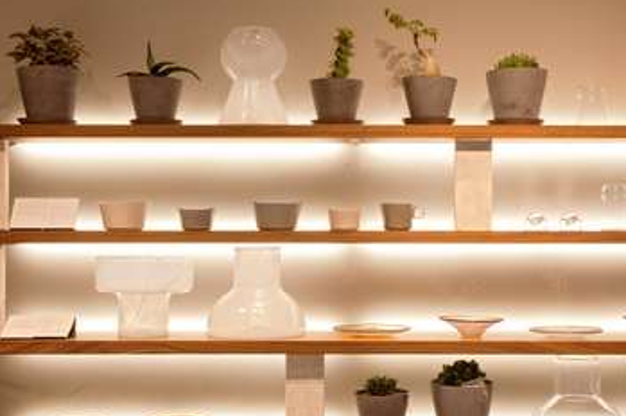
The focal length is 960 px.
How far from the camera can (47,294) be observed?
305cm

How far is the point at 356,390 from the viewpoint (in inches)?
117

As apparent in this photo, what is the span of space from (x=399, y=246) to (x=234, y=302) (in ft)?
1.83

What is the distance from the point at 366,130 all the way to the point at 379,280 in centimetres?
52

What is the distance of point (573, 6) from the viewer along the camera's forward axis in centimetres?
302

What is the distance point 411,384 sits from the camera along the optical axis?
298cm

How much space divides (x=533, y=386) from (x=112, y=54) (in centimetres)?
168

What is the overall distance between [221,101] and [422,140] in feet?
2.17

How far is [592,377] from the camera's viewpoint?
282 cm

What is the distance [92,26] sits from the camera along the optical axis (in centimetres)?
308

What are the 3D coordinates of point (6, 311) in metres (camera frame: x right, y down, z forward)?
(-0.96, 0.32, 3.06)

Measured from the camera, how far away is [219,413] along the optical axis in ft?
9.93

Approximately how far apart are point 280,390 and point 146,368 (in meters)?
0.43

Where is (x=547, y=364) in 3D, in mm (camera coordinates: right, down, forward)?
(738, 493, 2986)

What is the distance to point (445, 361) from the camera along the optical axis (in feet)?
9.84

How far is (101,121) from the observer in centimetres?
307

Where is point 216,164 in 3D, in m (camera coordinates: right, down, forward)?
(-0.30, -0.14, 3.04)

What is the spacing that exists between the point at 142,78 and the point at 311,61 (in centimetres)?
54
